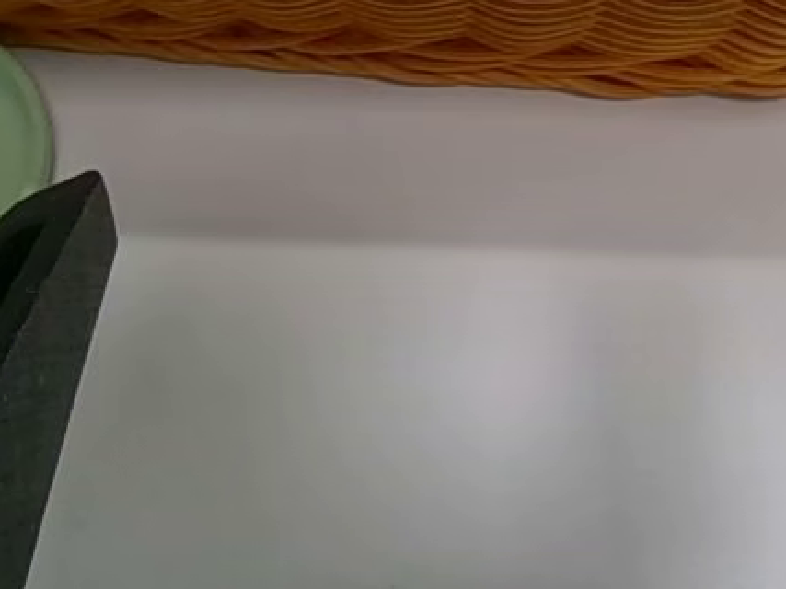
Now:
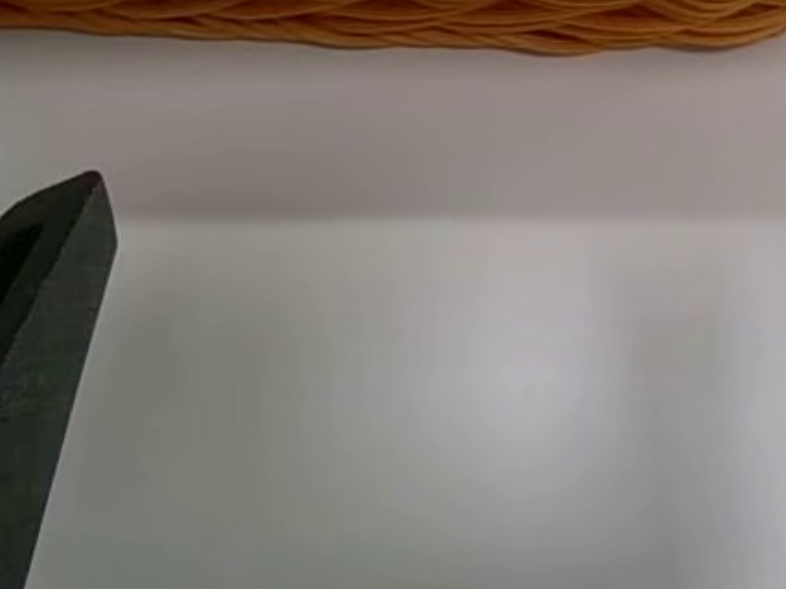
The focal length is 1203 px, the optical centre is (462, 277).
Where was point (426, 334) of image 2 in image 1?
[484, 357]
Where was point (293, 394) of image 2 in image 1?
[359, 409]
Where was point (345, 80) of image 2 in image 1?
[411, 114]
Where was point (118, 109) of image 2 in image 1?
[196, 134]
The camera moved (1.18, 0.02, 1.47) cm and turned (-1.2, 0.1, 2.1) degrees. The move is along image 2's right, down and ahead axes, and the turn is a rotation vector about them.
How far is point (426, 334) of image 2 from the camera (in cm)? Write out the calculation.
In image 1: (484, 357)
Lens distortion: small
Corrected for the turn = (484, 357) rotated by (1.2, -0.1, -2.1) degrees = (484, 331)
Parallax in x = 484 - 426 = 58 px
Pixels from centre = 484 - 462 = 22 px
Depth = (focal length * move right - pixels from centre * move ahead) / parallax = (1203 * 1.18 - 22 * 1.47) / 58 = (1419.54 - 32.34) / 58 = 1387.2 / 58 = 23.9 cm
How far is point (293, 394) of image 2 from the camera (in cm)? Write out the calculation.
In image 1: (359, 409)
Lens distortion: small
Corrected for the turn = (359, 409) rotated by (1.2, -0.1, -2.1) degrees = (362, 387)
Parallax in x = 362 - 293 = 69 px
Pixels from centre = 362 - 462 = -100 px
Depth = (focal length * move right - pixels from centre * move ahead) / parallax = (1203 * 1.18 - (-100) * 1.47) / 69 = (1419.54 - (-147)) / 69 = 1566.54 / 69 = 22.7 cm
